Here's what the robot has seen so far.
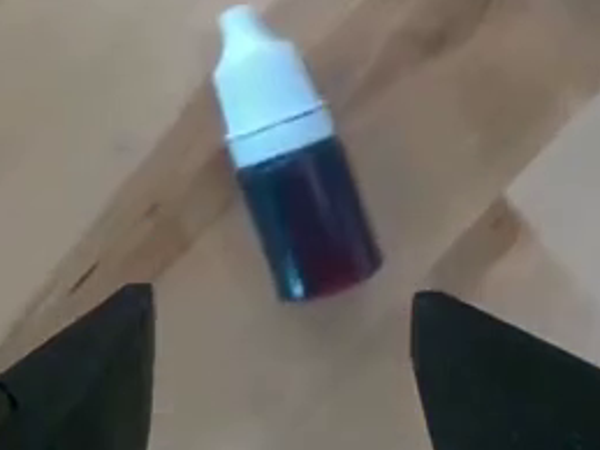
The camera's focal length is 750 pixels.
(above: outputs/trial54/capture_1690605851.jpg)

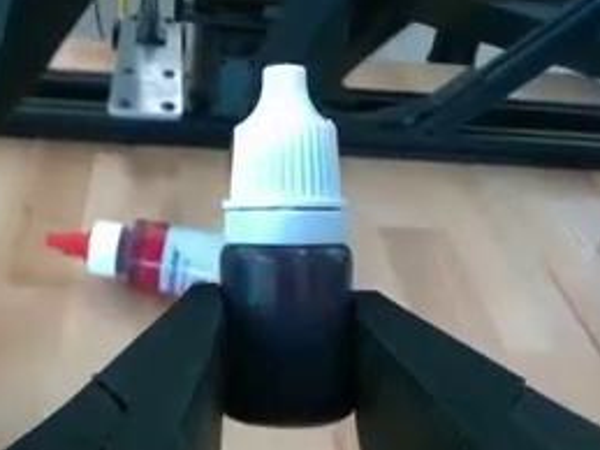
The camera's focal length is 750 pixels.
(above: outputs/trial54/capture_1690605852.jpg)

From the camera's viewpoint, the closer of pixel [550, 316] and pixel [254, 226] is pixel [254, 226].
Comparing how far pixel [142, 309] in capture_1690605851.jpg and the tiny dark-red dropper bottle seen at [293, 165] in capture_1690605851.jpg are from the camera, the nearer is pixel [142, 309] in capture_1690605851.jpg.
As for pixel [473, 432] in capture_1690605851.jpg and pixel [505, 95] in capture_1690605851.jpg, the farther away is pixel [505, 95] in capture_1690605851.jpg.
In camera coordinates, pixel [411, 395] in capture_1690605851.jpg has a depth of 146 millimetres.
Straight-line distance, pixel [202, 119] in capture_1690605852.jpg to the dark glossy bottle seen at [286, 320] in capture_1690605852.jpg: 418 millimetres.
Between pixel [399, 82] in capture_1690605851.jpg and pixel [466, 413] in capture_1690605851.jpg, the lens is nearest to pixel [466, 413] in capture_1690605851.jpg.
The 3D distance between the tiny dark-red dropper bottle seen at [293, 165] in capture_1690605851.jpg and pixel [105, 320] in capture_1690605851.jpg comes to 43 millimetres.
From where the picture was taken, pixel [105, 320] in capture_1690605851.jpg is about 92 millimetres away.
